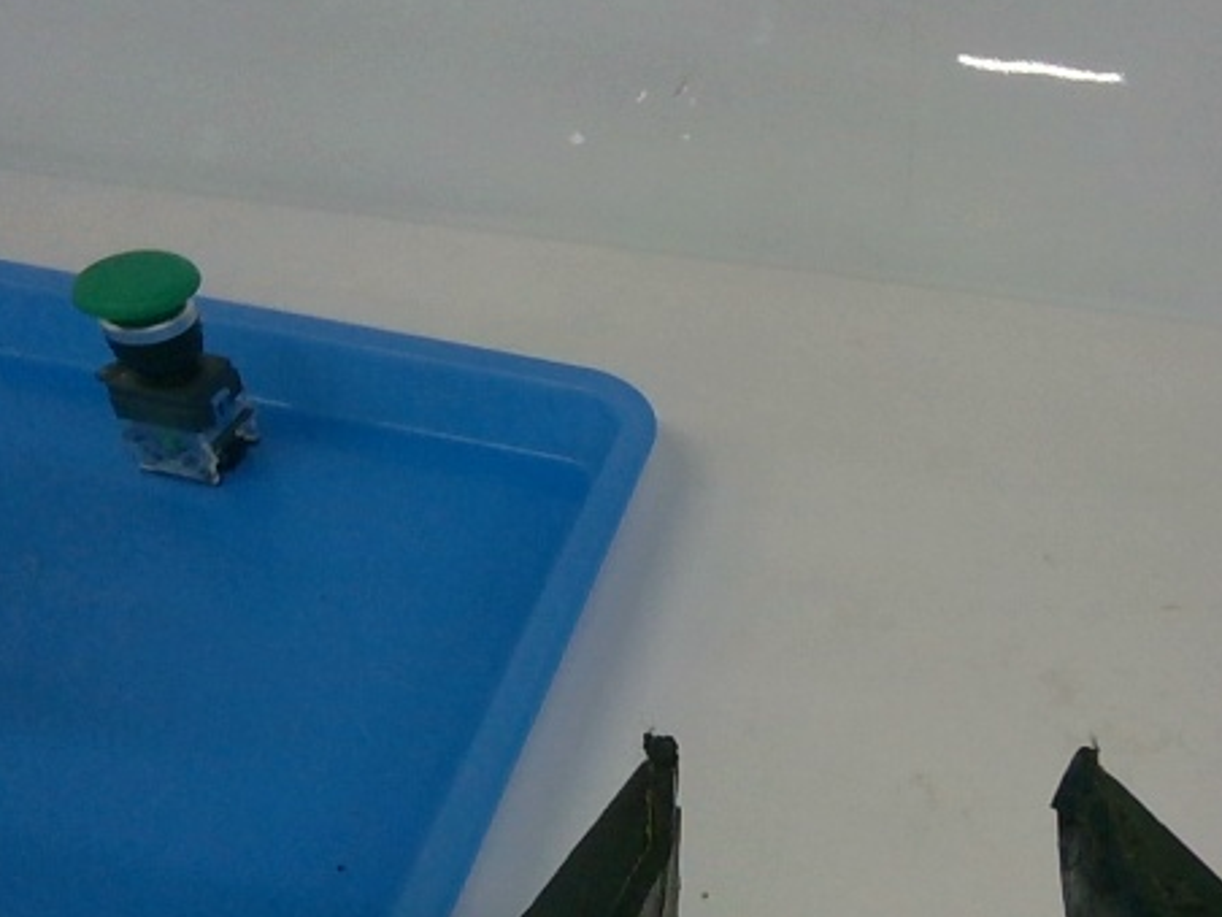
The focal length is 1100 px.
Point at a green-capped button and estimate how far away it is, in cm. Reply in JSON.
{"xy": [133, 288], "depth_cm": 34.6}
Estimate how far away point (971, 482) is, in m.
0.433
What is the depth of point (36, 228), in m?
0.513
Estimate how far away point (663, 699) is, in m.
0.342
